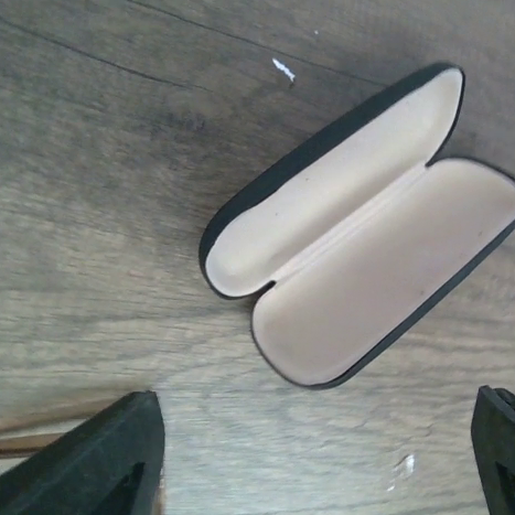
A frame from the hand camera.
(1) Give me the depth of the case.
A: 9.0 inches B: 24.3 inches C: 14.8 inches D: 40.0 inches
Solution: A
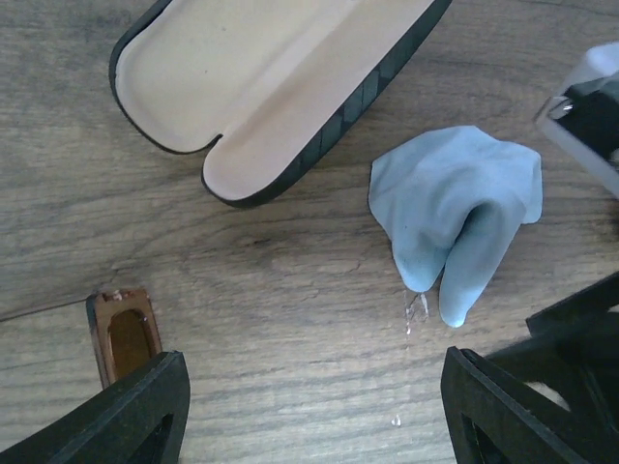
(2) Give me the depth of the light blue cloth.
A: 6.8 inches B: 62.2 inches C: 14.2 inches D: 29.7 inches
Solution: A
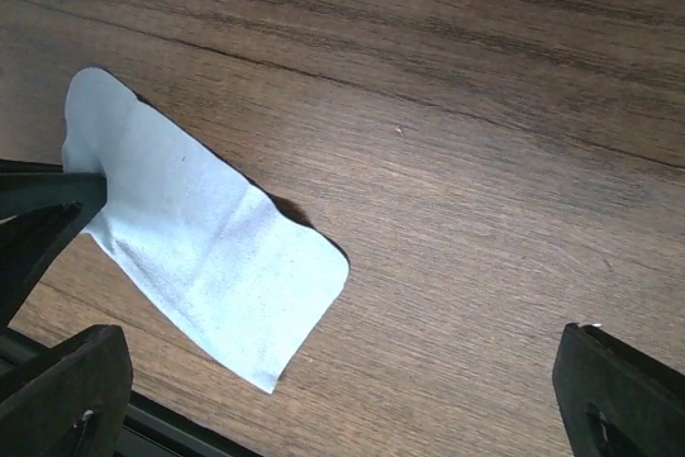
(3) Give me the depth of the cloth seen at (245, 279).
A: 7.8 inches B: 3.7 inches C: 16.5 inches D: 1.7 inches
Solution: A
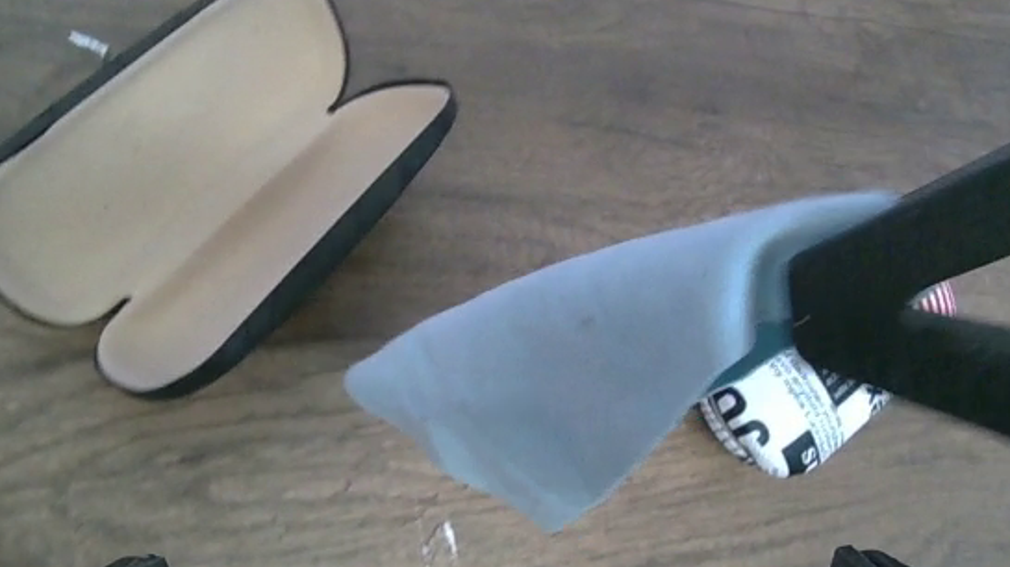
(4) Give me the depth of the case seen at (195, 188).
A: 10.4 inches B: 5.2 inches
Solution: A
